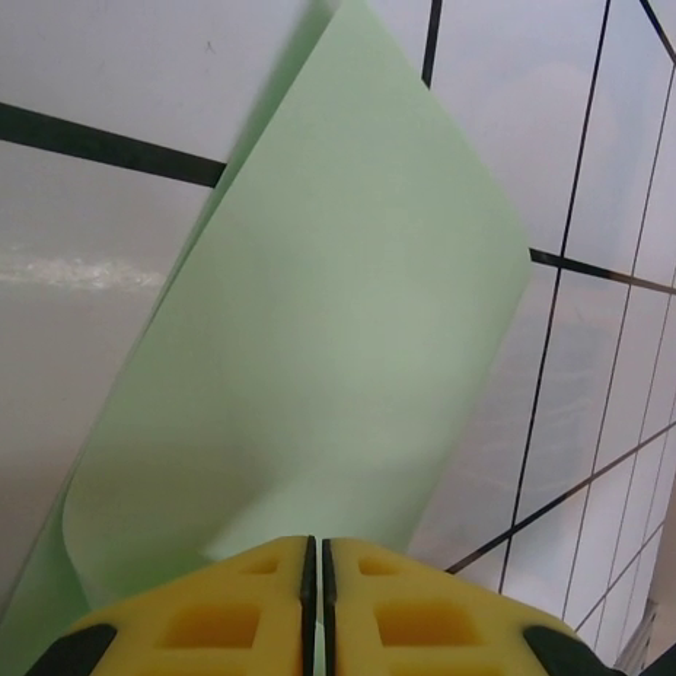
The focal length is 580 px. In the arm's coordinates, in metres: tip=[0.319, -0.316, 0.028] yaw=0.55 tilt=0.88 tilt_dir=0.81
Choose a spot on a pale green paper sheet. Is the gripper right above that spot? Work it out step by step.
Pale green paper sheet: pixel (300, 382)
Where the gripper would land: (244, 523)
Offset right in the image: about 0.015 m
Offset up in the image: about 0.024 m
Image right, in the arm's axes = (cos(yaw), sin(yaw)) = (cos(0.55), sin(0.55)) = (0.853, 0.523)
Image up, in the arm's axes = (-sin(yaw), cos(yaw)) = (-0.523, 0.853)
Move = offset right * image right + offset up * image up = 0.015 * (0.853, 0.523) + 0.024 * (-0.523, 0.853) = (0.000, 0.028) m
New position = tip + move = (0.319, -0.316) + (0.000, 0.028) = (0.319, -0.288) m
Distance to move = sqrt(0.000^2 + 0.028^2) = 0.028 m
Lined up (within 0.02 m)? 0.028 >= 0.02, so no
